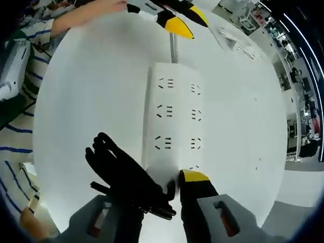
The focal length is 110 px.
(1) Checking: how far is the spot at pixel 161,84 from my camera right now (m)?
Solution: 0.166
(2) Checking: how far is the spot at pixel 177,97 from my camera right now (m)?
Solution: 0.165
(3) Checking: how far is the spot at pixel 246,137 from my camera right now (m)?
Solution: 0.236
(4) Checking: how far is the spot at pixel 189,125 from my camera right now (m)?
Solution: 0.165
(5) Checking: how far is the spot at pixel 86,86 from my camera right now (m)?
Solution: 0.159
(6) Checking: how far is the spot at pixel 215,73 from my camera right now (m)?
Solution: 0.229
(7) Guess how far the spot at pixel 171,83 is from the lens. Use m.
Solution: 0.167
